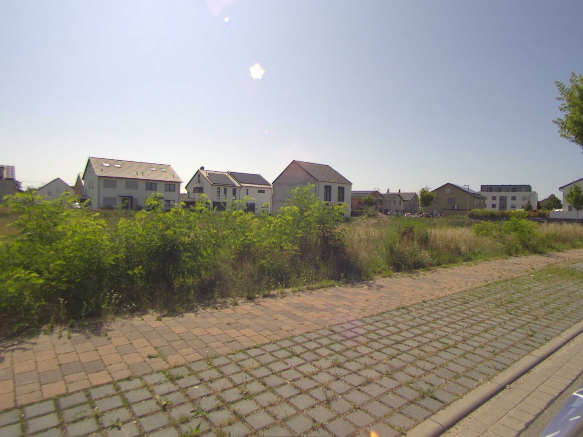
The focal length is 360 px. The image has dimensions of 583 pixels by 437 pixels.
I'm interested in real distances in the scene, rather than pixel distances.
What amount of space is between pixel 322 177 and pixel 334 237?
50.4 metres

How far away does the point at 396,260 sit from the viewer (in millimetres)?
8610

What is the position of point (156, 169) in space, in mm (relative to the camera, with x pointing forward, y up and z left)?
(68550, 8998, 25637)

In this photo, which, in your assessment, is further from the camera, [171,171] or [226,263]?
[171,171]

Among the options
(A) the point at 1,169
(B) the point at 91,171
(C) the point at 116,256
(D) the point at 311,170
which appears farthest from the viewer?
(A) the point at 1,169

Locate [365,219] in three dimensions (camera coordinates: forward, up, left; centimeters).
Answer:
(4919, -5, -1004)

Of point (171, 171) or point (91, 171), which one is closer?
point (91, 171)

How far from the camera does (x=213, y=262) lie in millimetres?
6319

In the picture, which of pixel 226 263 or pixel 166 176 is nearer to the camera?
pixel 226 263

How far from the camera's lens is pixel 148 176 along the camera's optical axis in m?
64.8

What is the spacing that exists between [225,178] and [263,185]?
8.65m

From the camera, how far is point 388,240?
8.94 metres

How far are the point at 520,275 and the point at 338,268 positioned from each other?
4.38 m

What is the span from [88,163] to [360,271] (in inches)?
2749

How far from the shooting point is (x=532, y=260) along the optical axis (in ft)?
35.4

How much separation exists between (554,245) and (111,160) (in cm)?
6806

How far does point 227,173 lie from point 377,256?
238ft

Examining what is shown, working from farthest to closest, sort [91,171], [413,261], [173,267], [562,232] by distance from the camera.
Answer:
[91,171]
[562,232]
[413,261]
[173,267]

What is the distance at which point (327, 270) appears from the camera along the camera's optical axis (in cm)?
717

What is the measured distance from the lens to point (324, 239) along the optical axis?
8.11 meters

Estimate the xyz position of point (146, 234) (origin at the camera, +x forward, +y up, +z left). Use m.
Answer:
(5.65, -0.24, 2.26)

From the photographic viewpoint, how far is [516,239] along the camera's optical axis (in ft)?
46.1

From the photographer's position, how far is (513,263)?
10030 mm
